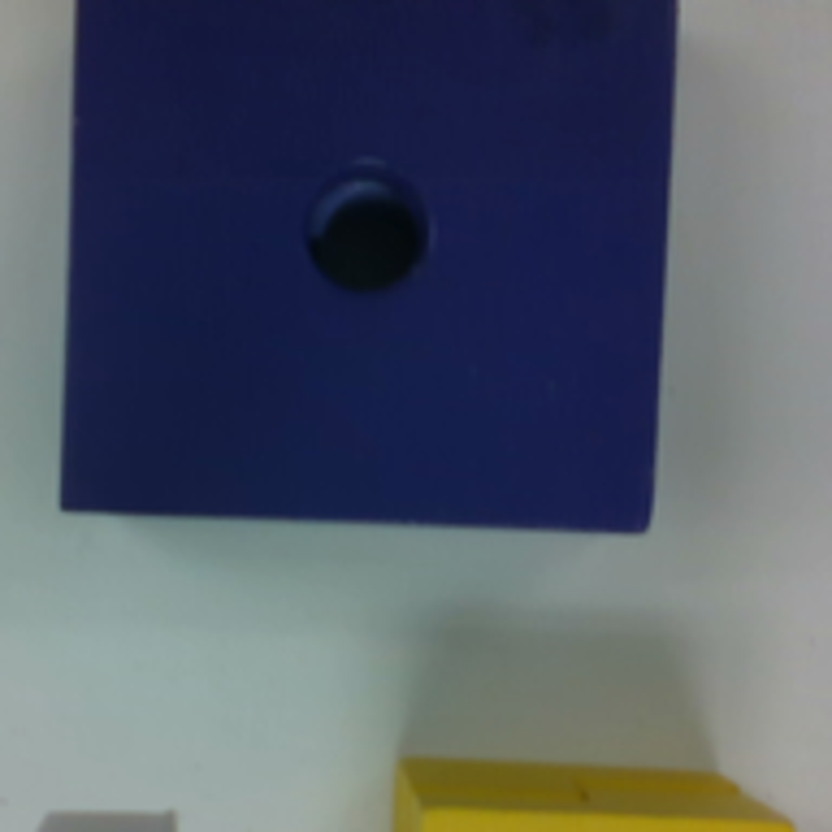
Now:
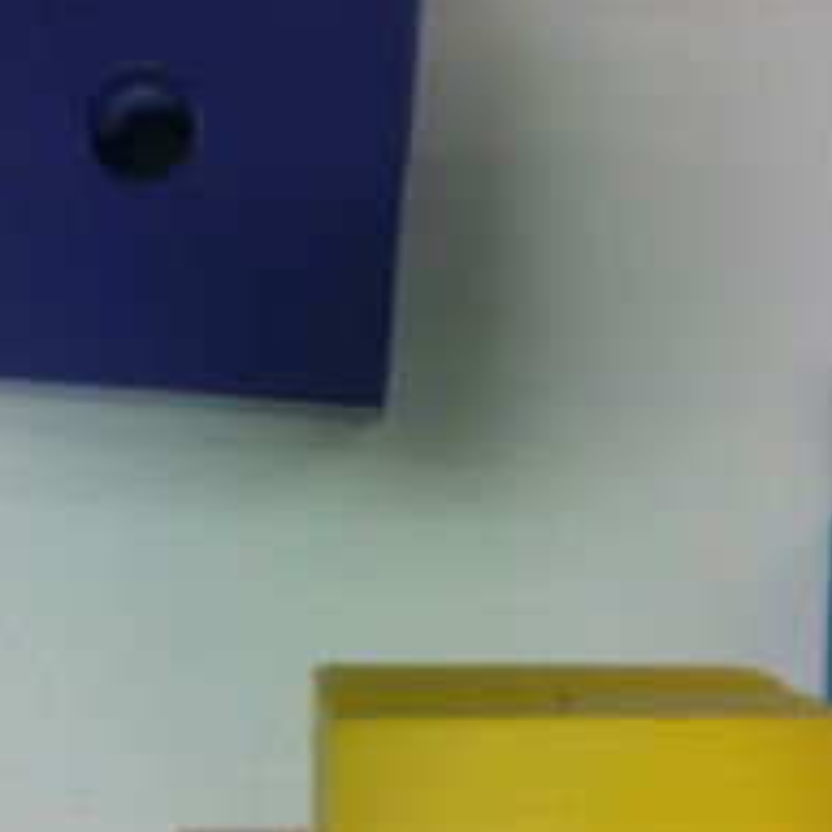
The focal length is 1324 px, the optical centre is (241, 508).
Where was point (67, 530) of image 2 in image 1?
[266, 665]
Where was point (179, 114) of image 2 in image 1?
[402, 211]
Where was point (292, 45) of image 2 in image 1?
[536, 137]
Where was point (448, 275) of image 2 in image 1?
[686, 372]
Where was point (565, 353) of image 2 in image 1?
[820, 455]
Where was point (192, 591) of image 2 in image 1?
[406, 729]
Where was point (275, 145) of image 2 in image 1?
[518, 249]
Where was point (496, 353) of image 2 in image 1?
[742, 457]
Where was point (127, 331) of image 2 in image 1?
[356, 462]
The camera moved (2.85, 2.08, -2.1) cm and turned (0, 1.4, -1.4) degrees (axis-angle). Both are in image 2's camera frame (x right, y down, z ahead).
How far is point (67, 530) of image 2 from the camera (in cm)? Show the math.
In image 1: (266, 665)
Lens distortion: small
Corrected for the turn = (266, 665) rotated by (0, -1.4, 1.4) degrees = (230, 665)
Disparity in x = 230 − 67 = 163 px
Pixels from centre = 230 − 241 = -11 px
Depth = (focal length × move right − pixels from centre × move ahead) / disparity = (1324 × 2.85 − (-11) × (-2.1)) / 163 = (3773.4 − 23.1) / 163 = 3750.3 / 163 = 23.0 cm
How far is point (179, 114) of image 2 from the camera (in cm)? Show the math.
In image 1: (402, 211)
Lens distortion: small
Corrected for the turn = (402, 211) rotated by (0, -1.4, 1.4) degrees = (376, 215)
Disparity in x = 376 − 179 = 197 px
Pixels from centre = 376 − 241 = 135 px
Depth = (focal length × move right − pixels from centre × move ahead) / disparity = (1324 × 2.85 − 135 × (-2.1)) / 197 = (3773.4 − (-283.5)) / 197 = 4056.9 / 197 = 20.6 cm
